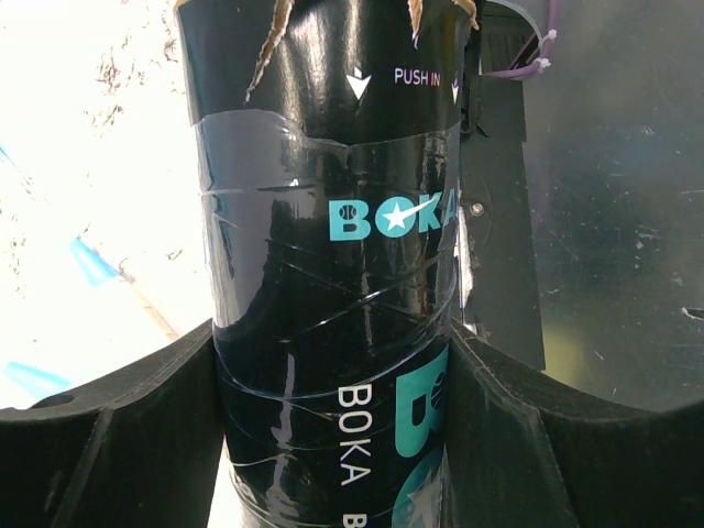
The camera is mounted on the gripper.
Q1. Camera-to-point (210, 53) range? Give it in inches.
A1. 3.0 in or so.

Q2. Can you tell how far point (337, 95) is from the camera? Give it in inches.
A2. Estimated at 2.9 in.

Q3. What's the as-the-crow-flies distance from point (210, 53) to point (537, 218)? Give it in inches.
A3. 13.2 in or so.

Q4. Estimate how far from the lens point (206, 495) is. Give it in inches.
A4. 4.3 in or so.

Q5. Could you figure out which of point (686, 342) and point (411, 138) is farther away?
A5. The farther one is point (686, 342).

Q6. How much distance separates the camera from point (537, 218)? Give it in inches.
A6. Maybe 14.2 in.

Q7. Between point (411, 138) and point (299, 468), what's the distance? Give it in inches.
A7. It's about 3.0 in.

